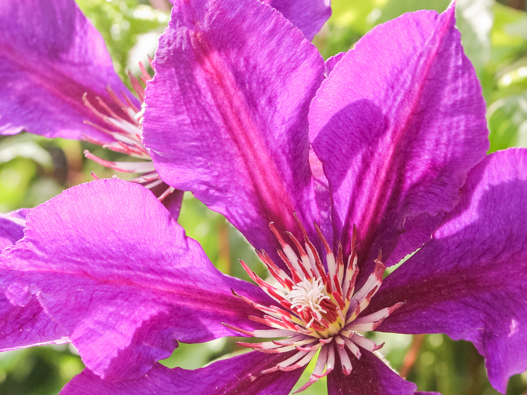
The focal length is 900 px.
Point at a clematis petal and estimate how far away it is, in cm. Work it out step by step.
Position in the image: (399, 133)
Endpoints: (366, 274), (424, 10)
Size in the image = √((424 - 366)² + (274 - 10)²) = 270 px
Physical size ≈ 5.8 cm
Depth = focal length · physical size / size in the image = 900 · 5.8 / 270 = 19.3 cm
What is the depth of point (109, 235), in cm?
20.1
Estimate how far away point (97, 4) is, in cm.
29.2
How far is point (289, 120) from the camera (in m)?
0.204
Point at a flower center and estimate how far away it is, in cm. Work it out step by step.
Position in the image: (315, 307)
Endpoints: (297, 221), (326, 374)
Size in the image = √((326 - 297)² + (374 - 221)²) = 156 px
Physical size ≈ 3.8 cm
Depth = focal length · physical size / size in the image = 900 · 3.8 / 156 = 21.9 cm
